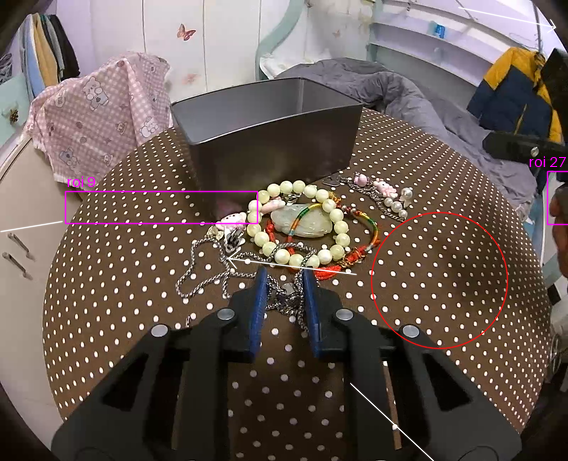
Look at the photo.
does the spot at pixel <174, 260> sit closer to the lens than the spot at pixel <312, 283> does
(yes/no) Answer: No
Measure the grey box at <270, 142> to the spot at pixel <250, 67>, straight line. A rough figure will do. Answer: 160 cm or so.
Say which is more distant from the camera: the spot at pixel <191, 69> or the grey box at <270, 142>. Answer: the spot at pixel <191, 69>
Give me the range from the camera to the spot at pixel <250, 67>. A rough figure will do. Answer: Somewhere near 131 cm.
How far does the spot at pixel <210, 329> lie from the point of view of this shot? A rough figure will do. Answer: Close to 7 cm.
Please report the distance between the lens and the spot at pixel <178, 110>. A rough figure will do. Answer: I'd say 16 cm.
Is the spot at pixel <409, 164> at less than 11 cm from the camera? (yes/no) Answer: No
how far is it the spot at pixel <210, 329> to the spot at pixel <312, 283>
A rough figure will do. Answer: About 5 cm, straight-line.
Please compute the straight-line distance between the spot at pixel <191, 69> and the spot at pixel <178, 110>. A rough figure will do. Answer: They're about 143 cm apart.
